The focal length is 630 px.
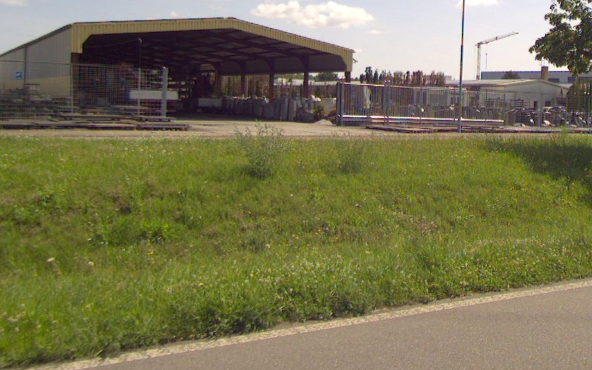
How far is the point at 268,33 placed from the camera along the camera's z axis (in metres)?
35.5

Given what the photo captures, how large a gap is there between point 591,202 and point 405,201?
3.36 meters

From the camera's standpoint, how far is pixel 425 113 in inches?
1314

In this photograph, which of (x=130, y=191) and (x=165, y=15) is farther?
(x=165, y=15)

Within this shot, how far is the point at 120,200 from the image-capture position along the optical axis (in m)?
7.90

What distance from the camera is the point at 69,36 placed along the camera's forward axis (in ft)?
94.7

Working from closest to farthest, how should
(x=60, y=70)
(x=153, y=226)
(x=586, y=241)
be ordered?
1. (x=586, y=241)
2. (x=153, y=226)
3. (x=60, y=70)

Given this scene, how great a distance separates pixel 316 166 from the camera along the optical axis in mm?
9636

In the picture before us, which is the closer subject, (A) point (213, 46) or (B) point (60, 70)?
(B) point (60, 70)

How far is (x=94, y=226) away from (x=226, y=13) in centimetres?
2605

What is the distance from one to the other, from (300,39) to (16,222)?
92.2 feet

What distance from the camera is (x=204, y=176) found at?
8.65m

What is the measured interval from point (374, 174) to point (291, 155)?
129 cm

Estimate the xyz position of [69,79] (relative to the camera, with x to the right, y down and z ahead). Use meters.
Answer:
(-9.83, -4.54, 29.38)

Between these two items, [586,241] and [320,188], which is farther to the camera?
[320,188]

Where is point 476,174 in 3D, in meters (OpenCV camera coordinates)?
(2.94, -0.16, 10.01)

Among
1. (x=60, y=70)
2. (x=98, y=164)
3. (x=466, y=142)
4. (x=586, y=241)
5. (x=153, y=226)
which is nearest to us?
(x=586, y=241)

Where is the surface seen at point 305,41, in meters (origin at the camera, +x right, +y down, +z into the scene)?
(0.51, -7.50, 34.16)

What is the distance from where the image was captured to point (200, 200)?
26.5 feet

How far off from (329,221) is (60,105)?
65.6 ft

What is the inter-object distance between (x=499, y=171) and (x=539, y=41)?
5.99m

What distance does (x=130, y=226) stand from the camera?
7470 mm

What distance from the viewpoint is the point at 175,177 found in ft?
28.0
